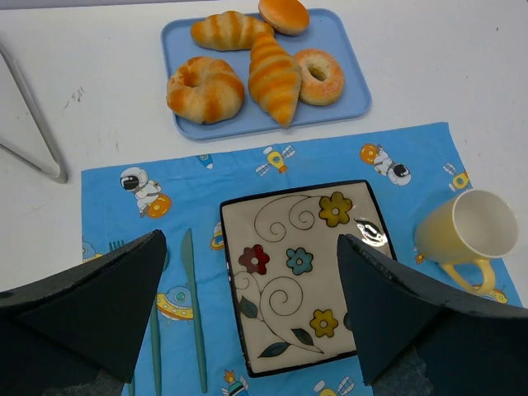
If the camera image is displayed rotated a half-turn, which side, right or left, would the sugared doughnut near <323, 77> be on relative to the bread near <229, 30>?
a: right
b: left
b

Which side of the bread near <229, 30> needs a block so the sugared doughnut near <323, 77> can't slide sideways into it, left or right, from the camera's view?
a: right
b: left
a

